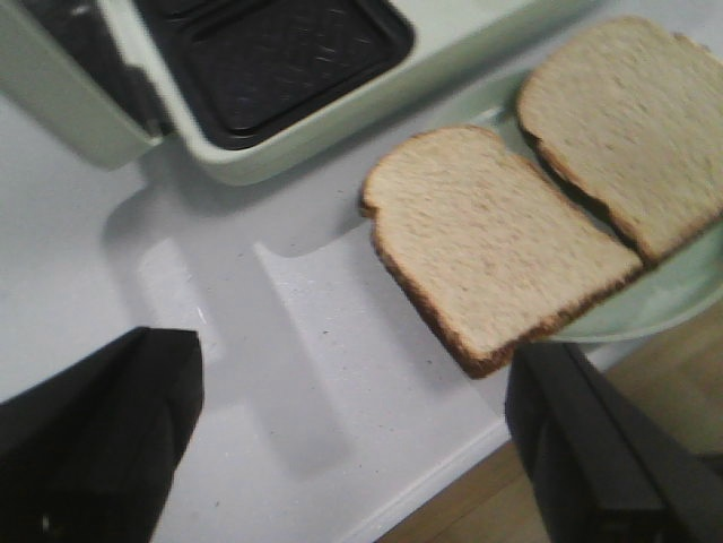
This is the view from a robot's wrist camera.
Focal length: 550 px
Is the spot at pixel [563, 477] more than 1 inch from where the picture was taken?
Yes.
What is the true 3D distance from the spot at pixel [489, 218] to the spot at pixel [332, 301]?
It comes to 3.9 inches.
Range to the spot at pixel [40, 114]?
It's 9.1 inches away.
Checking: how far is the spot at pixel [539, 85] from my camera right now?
Roughly 13.2 inches.
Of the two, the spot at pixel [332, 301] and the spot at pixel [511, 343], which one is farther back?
That's the spot at pixel [332, 301].
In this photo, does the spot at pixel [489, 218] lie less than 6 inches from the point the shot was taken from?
No.
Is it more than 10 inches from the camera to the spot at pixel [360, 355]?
Yes.
